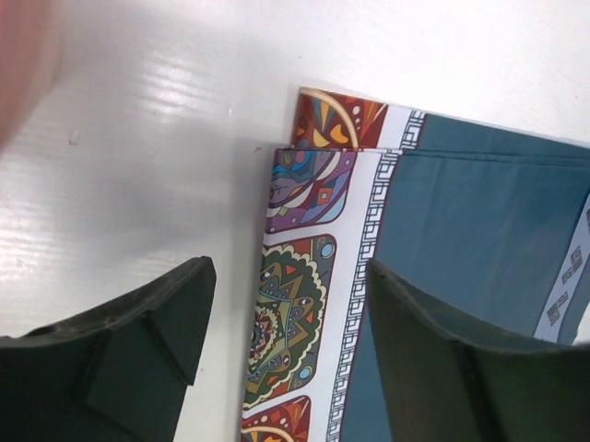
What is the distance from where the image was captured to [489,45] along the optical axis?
0.689ft

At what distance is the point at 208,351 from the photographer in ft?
0.649

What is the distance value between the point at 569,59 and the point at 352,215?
192 mm

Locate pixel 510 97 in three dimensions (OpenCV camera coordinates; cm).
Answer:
(13.7, -8.3, 23.2)

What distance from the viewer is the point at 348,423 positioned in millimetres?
273

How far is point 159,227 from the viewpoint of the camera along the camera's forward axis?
16.3cm

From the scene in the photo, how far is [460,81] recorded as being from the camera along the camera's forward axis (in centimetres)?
21.0

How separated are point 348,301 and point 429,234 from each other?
7.1 cm

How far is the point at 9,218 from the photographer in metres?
0.137

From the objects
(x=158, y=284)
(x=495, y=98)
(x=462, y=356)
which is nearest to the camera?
(x=462, y=356)

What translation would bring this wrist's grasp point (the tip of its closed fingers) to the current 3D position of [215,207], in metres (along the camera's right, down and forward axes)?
(-0.035, -0.024, 0.022)

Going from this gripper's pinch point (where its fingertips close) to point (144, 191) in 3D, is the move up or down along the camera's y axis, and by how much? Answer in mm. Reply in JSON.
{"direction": "up", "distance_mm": 31}

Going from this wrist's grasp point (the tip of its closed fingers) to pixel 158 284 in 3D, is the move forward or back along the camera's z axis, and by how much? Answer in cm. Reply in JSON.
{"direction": "back", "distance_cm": 4.1}

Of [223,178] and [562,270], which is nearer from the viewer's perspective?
[223,178]

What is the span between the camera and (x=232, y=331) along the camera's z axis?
0.657ft

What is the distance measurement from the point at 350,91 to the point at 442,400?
0.152 m

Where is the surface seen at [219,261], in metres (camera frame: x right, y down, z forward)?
(-0.040, 0.018, 0.182)

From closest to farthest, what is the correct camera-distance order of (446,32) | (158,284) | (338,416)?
1. (158,284)
2. (446,32)
3. (338,416)

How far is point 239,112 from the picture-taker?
0.161m

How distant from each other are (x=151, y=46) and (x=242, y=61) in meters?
0.037

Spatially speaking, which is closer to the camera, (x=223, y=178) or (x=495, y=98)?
(x=223, y=178)

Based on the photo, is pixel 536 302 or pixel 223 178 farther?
pixel 536 302

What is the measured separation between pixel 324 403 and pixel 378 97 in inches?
8.06

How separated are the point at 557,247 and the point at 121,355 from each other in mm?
366

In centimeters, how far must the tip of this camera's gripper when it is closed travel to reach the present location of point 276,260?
3.5

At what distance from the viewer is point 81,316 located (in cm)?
8.5

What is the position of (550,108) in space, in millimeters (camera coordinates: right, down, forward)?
(179, -83, 253)
